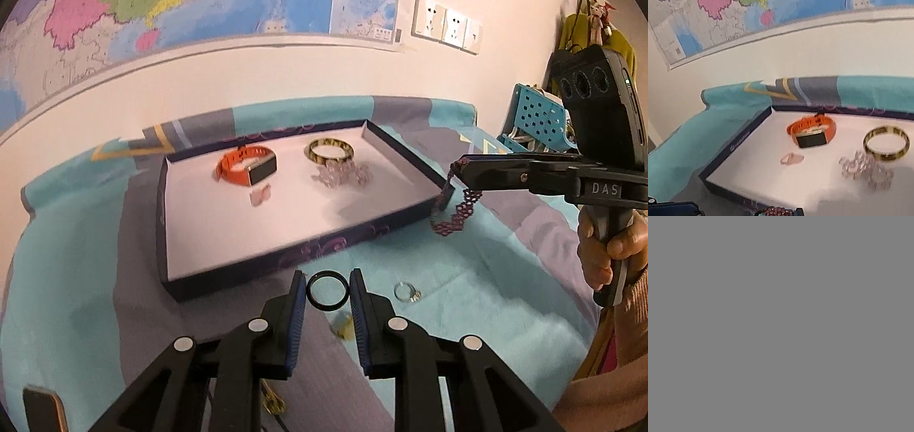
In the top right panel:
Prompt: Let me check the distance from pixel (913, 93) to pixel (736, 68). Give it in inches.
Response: Looks like 16.0 inches.

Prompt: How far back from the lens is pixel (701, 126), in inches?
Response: Its depth is about 21.3 inches.

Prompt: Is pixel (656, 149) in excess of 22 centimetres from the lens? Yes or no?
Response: Yes.

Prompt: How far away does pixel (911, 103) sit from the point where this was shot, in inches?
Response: Maybe 12.5 inches.

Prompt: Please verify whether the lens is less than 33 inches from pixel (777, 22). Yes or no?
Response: Yes.

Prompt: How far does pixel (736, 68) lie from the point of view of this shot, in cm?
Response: 56.2 centimetres from the camera.

